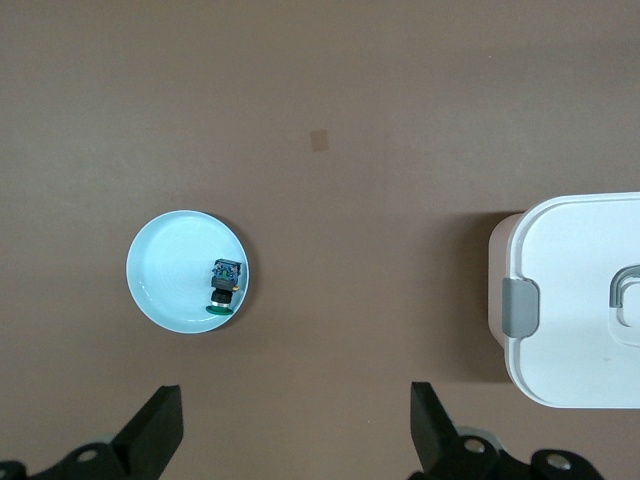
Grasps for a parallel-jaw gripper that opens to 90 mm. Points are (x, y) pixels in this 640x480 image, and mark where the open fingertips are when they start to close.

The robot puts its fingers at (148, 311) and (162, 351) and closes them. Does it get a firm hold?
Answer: No

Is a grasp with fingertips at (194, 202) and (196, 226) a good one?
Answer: Yes

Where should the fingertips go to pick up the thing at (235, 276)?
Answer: [[208, 271], [249, 308]]

